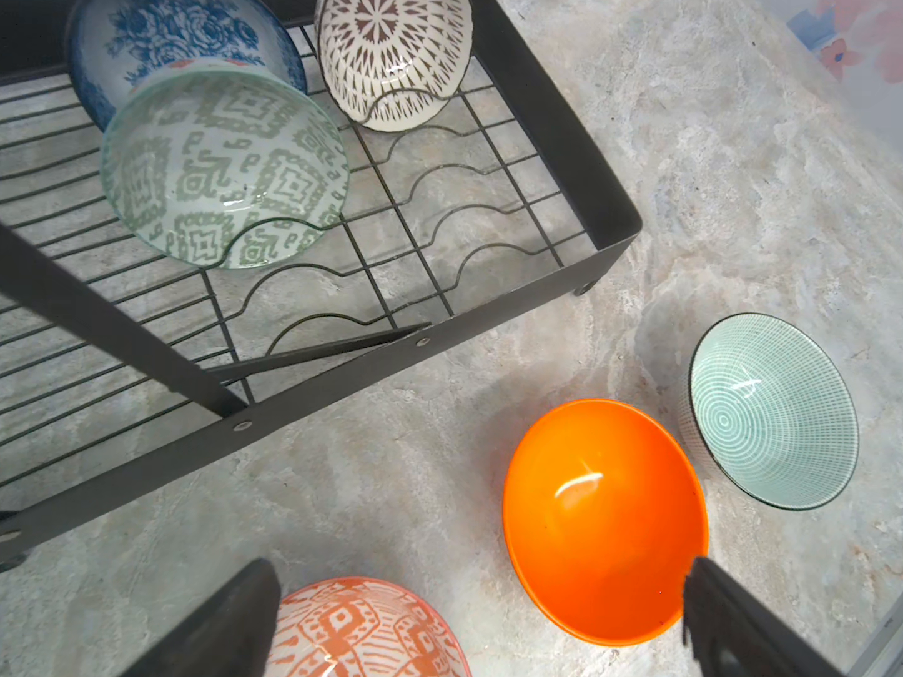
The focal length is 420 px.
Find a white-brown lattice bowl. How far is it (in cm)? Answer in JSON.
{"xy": [393, 4], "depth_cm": 30.5}
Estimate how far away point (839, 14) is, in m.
0.495
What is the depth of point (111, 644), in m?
0.213
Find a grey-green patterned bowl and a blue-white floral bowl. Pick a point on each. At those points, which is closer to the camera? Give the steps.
Grey-green patterned bowl: pixel (768, 404), depth ≈ 30.0 cm
Blue-white floral bowl: pixel (160, 11), depth ≈ 24.3 cm
Comparison: 24.3 < 30.0
Answer: blue-white floral bowl
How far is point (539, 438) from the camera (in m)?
0.234
